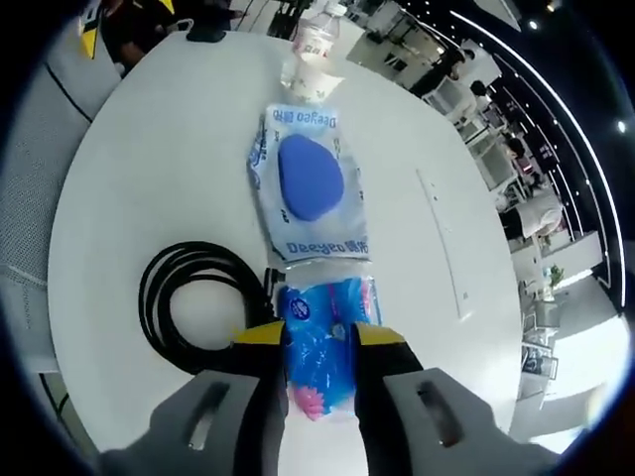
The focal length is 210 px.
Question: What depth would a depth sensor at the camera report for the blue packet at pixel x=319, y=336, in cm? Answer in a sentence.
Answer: From the viewpoint of this photo, the blue packet at pixel x=319, y=336 is 15.5 centimeters away.

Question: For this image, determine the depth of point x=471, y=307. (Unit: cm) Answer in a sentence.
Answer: Judging by eye, point x=471, y=307 is 31.2 centimeters from the camera.

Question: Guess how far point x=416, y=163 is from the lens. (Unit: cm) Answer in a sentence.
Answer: From the lens, point x=416, y=163 is about 38.4 centimeters away.

